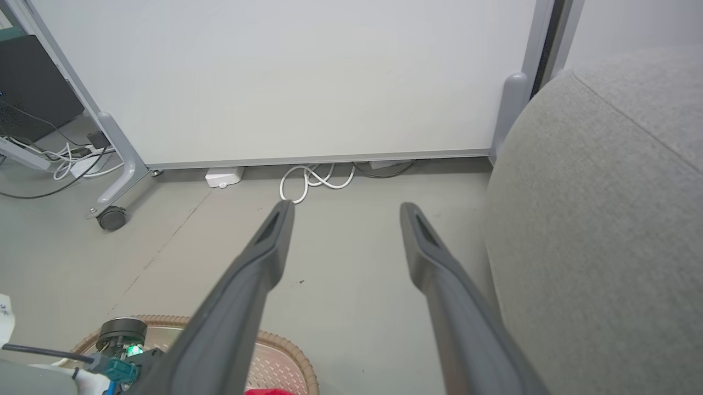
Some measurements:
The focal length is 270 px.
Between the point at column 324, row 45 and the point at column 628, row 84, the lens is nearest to the point at column 628, row 84.
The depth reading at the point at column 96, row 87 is twenty-four inches.
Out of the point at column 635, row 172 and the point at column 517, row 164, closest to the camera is the point at column 635, row 172.
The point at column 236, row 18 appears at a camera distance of nineteen inches.
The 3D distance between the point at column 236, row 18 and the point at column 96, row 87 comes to seventeen inches.
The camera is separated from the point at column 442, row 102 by twenty-one inches.
